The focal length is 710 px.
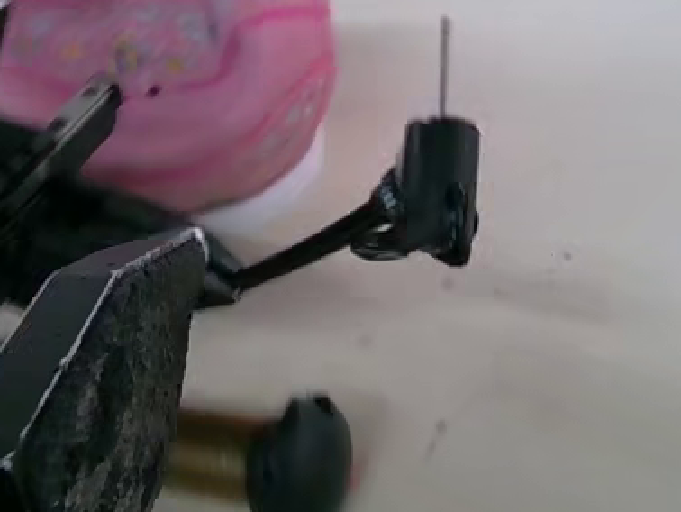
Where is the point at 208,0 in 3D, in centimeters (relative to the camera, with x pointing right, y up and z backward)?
(-5.8, 11.1, -30.5)

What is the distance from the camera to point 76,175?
0.789ft

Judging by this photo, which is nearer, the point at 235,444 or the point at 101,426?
the point at 101,426

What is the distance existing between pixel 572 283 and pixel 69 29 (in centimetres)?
24.7

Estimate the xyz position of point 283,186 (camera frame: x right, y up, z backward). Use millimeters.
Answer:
(-28, 35, -354)

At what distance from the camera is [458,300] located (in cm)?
27.0

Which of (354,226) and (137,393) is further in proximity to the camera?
(354,226)

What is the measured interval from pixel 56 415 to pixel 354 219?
13.9 centimetres

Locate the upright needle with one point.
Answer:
(444, 69)

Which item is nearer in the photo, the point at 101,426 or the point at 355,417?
the point at 101,426

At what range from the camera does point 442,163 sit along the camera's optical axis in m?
0.17

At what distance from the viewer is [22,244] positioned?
0.22 meters

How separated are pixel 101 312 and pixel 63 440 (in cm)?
1.3

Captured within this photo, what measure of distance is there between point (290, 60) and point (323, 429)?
0.16 meters

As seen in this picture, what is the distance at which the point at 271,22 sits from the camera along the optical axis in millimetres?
290

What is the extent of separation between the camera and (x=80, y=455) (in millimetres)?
66

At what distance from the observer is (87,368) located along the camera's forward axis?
0.07m

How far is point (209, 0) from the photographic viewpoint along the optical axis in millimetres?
304
